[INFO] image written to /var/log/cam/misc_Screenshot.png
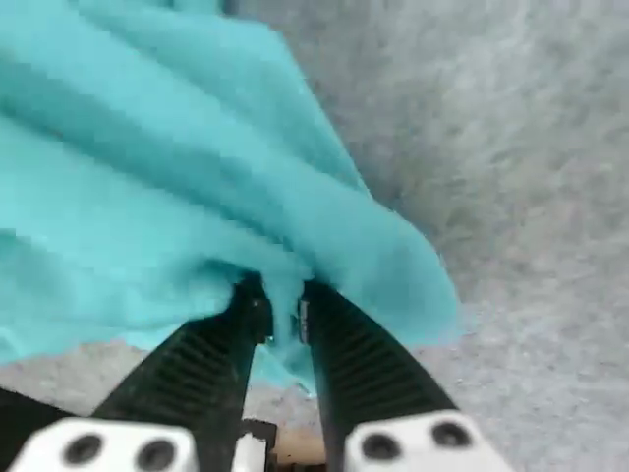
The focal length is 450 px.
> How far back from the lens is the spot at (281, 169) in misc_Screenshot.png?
10.9 cm
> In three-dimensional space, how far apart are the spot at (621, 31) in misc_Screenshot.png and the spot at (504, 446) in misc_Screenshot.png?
16.4 cm
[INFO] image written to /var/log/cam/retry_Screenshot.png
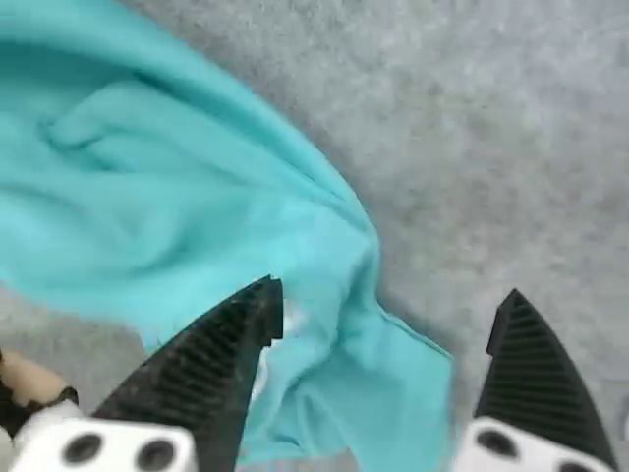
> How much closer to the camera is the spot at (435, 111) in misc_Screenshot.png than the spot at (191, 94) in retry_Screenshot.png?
6.1 cm
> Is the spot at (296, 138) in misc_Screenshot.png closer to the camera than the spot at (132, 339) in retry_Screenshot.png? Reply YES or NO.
YES
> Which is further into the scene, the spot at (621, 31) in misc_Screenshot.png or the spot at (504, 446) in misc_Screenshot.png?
the spot at (504, 446) in misc_Screenshot.png
